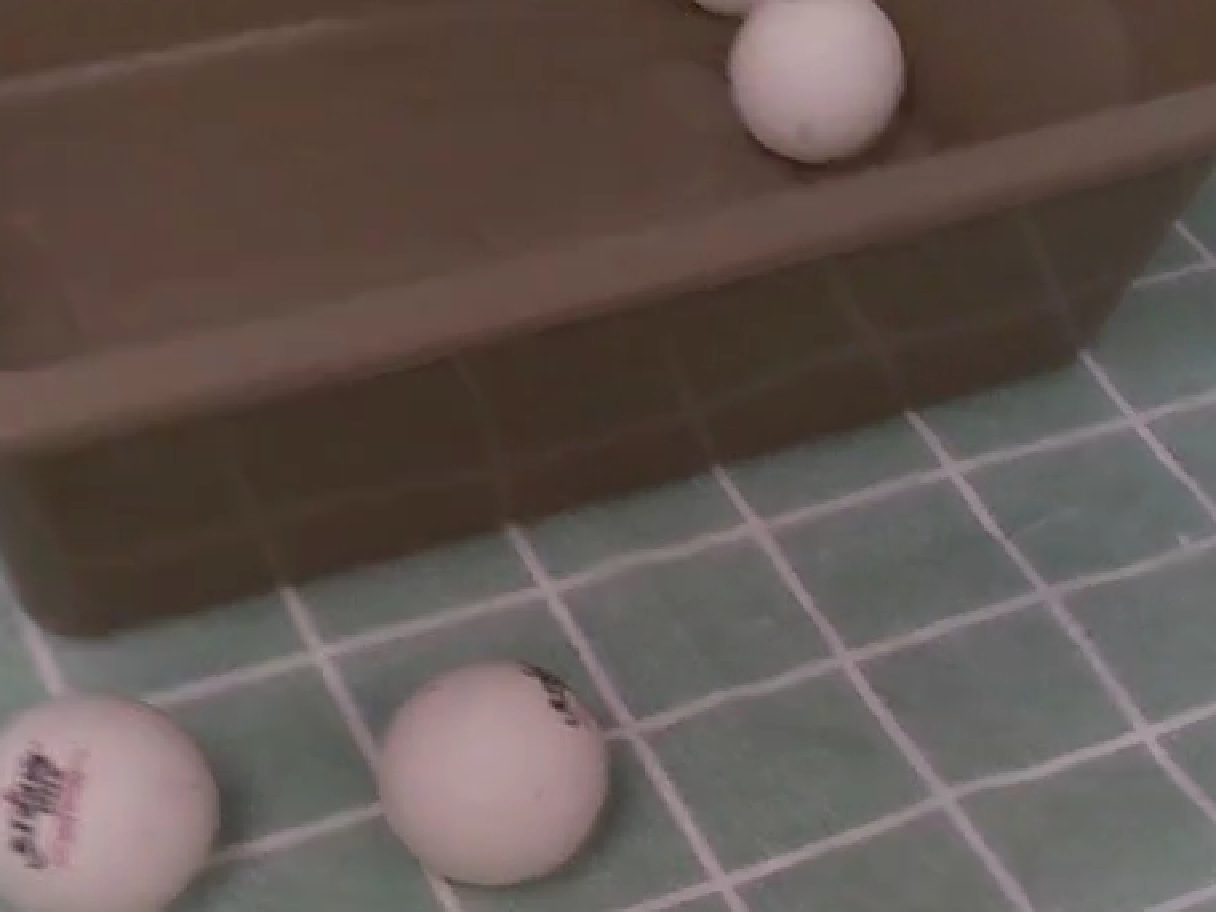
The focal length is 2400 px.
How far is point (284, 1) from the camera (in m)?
0.569
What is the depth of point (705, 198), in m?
0.558
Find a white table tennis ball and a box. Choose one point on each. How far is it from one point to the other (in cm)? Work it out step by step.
White table tennis ball: pixel (92, 788), depth ~ 38.5 cm
Box: pixel (270, 220), depth ~ 53.2 cm
Offset in the image plane ~ 12.7 cm
Depth offset = 53.2 - 38.5 = 14.7 cm
Total distance = sqrt(offset in the image plane**2 + depth offset**2) = sqrt(12.7**2 + 14.7**2) = 19.4 cm
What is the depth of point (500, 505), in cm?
47.5
